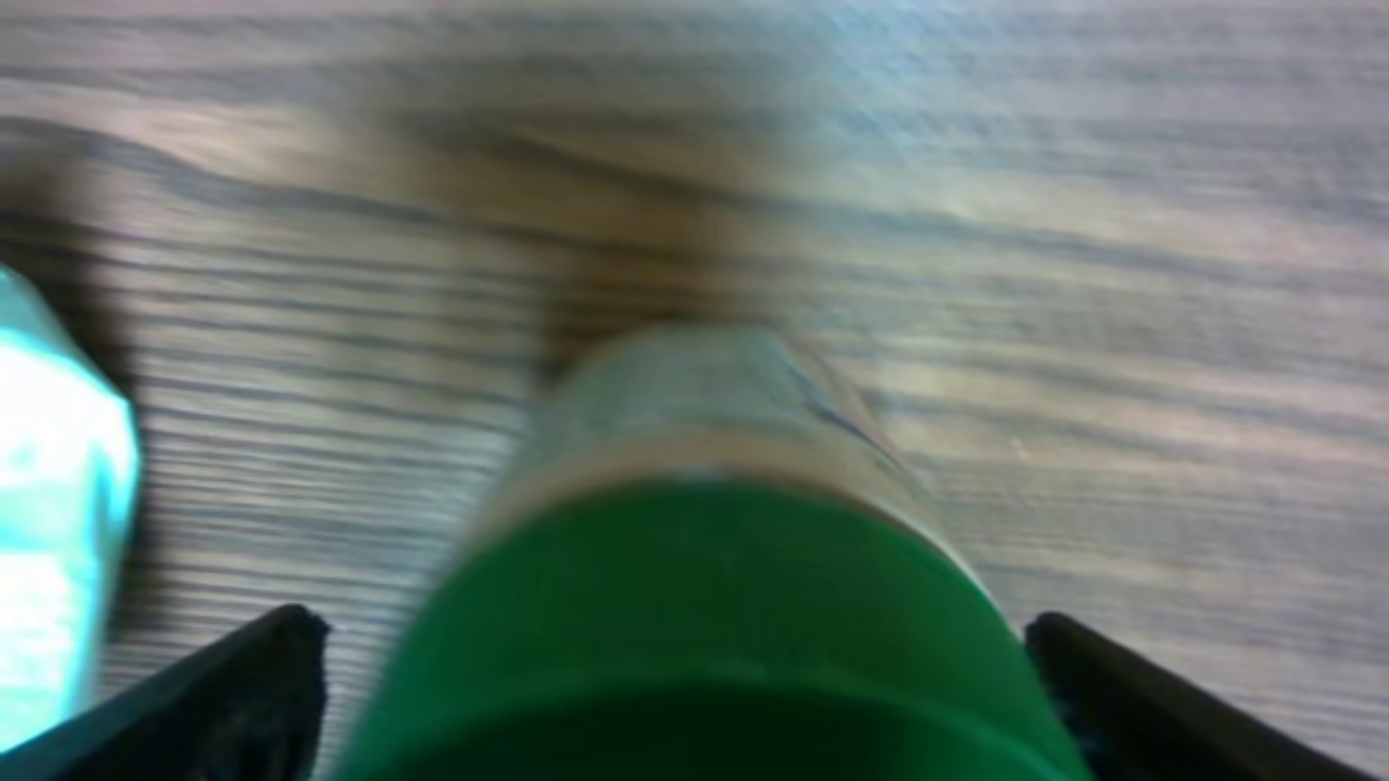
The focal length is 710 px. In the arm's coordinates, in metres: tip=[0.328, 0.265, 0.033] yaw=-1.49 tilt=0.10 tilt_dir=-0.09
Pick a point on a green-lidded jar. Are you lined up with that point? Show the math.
Green-lidded jar: pixel (710, 615)
Where the gripper would land: (684, 508)
Error right in the image ≈ 0.002 m
Error up in the image ≈ 0.032 m (measured parallel to the ground, though from here the point appears below the landing spot)
Image right, in the arm's axes = (cos(yaw), sin(yaw)) = (cos(-1.49), sin(-1.49)) = (0.081, -0.997)
Image up, in the arm's axes = (-sin(yaw), cos(yaw)) = (0.997, 0.081)
Move = error right × image right + error up × image up = 0.002 × (0.081, -0.997) + 0.032 × (0.997, 0.081) = (0.032, 0.001) m
Goal = tip + move = (0.328, 0.265) + (0.032, 0.001) = (0.360, 0.266) m
Length of the move = √(0.032² + 0.001²) = 0.032 m
Lined up (within 0.02 m)? 0.032 ≥ 0.02, so no
